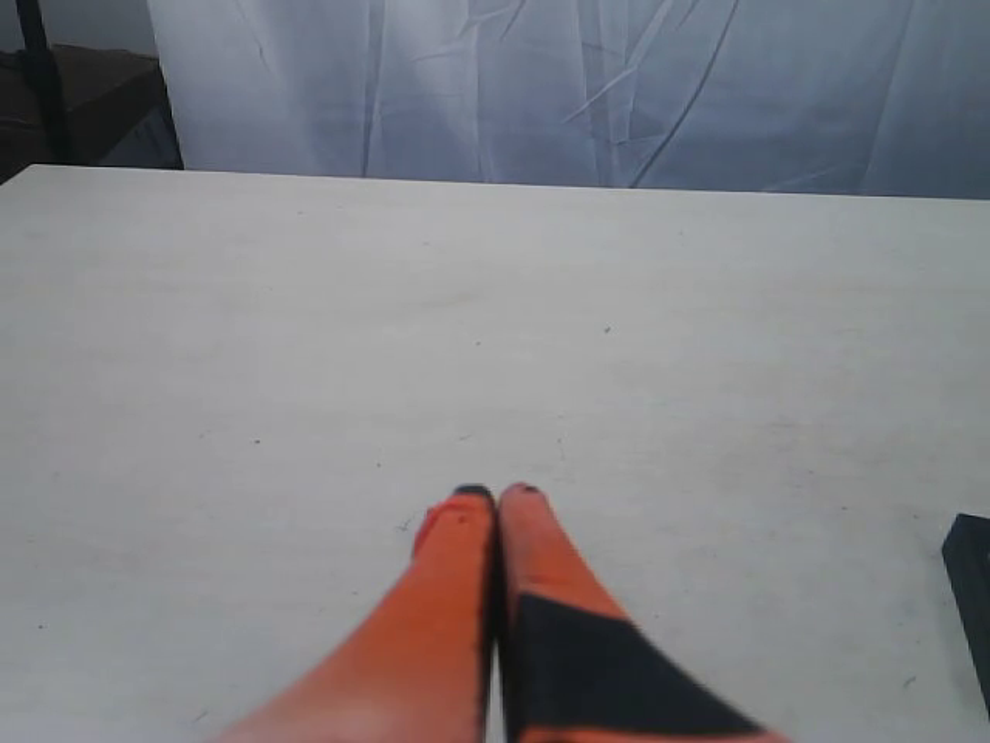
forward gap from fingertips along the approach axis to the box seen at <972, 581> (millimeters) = 157
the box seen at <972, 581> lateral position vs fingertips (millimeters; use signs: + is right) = 193
